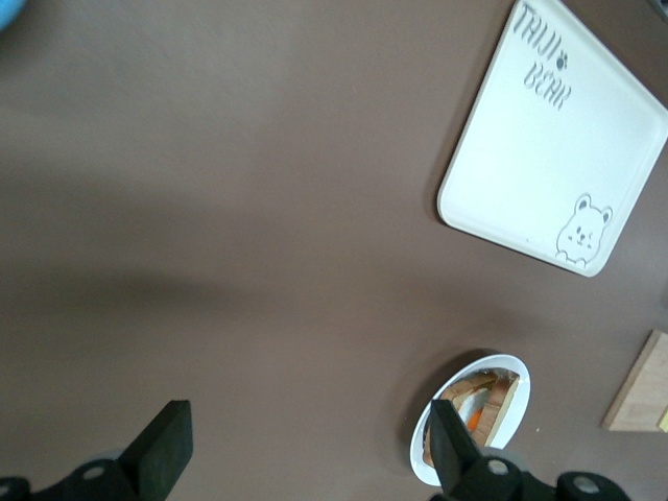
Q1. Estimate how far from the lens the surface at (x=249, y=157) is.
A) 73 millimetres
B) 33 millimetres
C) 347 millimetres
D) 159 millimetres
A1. C

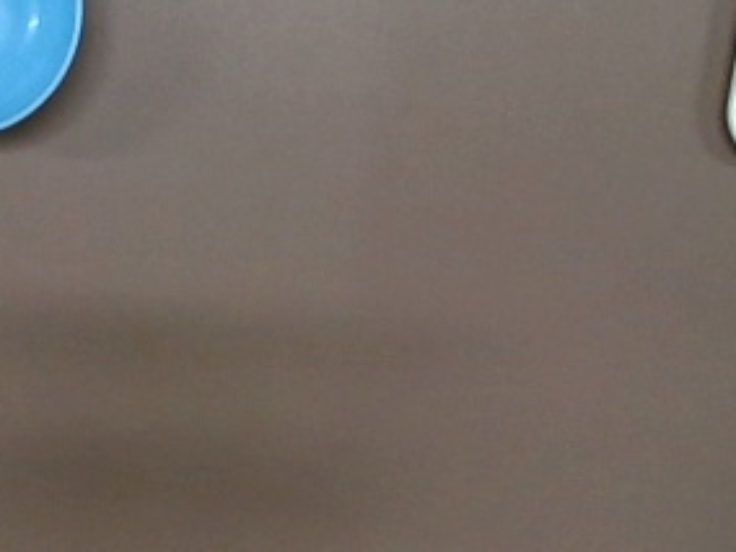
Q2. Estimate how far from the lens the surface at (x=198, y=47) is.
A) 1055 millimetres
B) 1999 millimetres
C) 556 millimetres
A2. C

